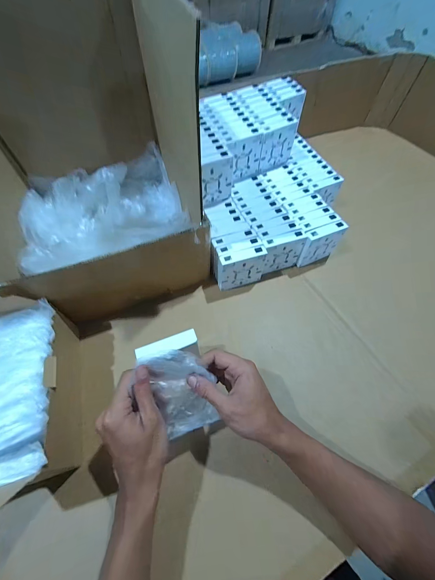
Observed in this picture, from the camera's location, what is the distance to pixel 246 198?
512mm

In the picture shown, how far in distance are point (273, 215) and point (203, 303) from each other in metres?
0.22

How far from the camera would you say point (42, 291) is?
34.7cm

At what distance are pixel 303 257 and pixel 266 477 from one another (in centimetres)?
37.6

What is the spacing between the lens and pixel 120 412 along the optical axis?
26.5cm

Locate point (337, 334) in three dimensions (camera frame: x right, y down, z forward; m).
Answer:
(0.219, 0.081, 0.455)

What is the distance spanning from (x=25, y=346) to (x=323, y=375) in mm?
446

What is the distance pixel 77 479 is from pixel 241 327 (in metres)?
0.32

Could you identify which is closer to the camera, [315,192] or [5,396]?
[5,396]

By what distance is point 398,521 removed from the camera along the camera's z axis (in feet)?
0.90

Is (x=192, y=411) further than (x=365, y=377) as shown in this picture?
No

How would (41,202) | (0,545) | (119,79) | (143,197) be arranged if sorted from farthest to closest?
(143,197) → (41,202) → (119,79) → (0,545)

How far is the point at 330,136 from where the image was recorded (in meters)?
0.76

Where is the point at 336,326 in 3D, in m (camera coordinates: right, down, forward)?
(0.221, 0.066, 0.464)

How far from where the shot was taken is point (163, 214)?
537mm

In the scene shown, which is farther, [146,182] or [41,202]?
[146,182]

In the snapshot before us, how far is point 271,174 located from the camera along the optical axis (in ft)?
1.82

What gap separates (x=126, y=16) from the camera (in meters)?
0.37

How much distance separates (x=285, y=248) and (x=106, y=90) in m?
0.43

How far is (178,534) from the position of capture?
1.010 ft

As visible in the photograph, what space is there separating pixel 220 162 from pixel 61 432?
1.625 feet

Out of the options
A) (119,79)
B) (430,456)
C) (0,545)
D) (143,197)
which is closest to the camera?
(0,545)

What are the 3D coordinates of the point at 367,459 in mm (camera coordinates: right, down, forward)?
(213, 240, 357)
